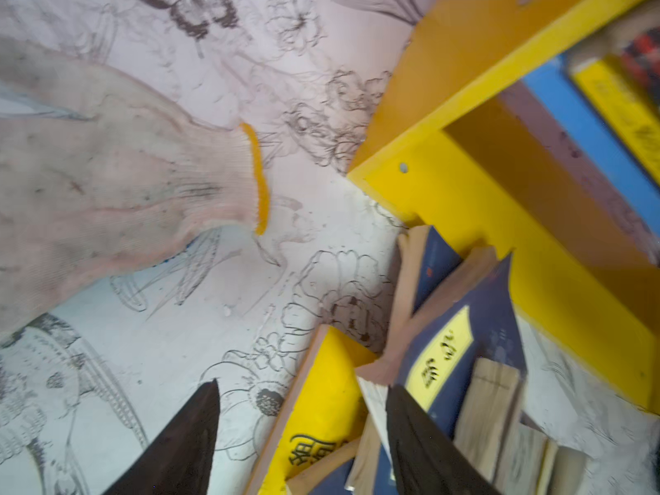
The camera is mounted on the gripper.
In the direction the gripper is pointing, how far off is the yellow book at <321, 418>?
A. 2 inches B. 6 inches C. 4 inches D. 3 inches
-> A
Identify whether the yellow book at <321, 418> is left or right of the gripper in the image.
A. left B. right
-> B
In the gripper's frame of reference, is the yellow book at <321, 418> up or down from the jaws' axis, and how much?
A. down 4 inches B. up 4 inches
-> A
